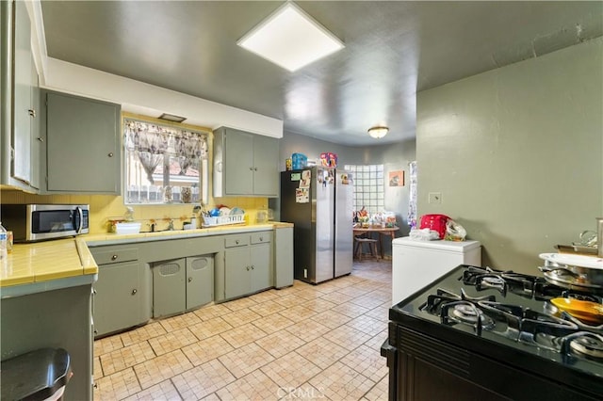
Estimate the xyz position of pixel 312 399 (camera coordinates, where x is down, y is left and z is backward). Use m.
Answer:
(1.28, -0.07, -1.65)

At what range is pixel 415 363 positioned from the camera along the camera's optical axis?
31.9 inches

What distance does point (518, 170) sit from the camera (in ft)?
7.68

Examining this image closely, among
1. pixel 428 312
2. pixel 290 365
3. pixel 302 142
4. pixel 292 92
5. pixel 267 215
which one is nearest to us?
pixel 428 312

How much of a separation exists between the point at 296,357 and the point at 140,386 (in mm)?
1107

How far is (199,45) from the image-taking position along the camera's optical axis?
2.10m

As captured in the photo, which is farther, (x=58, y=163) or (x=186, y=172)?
(x=186, y=172)

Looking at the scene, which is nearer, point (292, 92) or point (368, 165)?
point (292, 92)

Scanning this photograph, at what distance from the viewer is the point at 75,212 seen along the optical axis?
2.30 m

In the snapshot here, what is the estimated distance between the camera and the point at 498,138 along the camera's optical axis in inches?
96.0

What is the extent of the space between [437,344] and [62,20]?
2866 mm

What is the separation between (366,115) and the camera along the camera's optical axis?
3.83 m

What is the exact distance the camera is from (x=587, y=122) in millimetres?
2020

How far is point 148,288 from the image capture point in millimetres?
2627

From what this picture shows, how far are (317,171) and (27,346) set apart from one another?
3.31 meters

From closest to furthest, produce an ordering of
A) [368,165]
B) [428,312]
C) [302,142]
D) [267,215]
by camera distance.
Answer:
[428,312], [267,215], [302,142], [368,165]

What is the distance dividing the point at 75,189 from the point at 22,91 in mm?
1317

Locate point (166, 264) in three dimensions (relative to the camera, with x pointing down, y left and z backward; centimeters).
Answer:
(69, 145, -277)

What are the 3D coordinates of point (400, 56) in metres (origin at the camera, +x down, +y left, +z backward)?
(-1.25, -0.86, -2.24)

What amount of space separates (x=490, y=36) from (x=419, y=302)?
2168 mm

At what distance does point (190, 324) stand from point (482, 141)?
11.4 ft

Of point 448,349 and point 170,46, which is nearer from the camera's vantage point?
point 448,349

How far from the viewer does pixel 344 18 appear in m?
1.77
